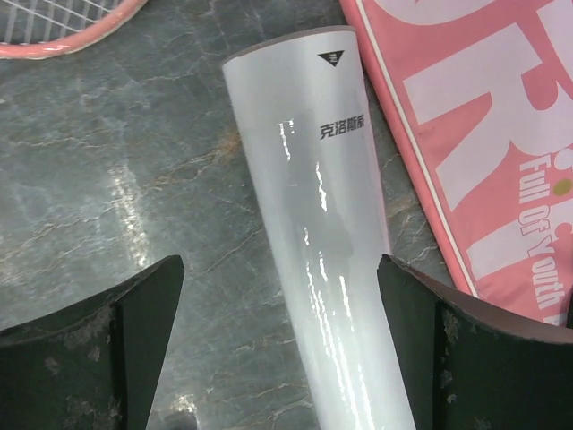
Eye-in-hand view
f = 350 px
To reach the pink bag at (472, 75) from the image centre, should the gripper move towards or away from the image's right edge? towards
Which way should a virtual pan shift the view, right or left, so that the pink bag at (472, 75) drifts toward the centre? right
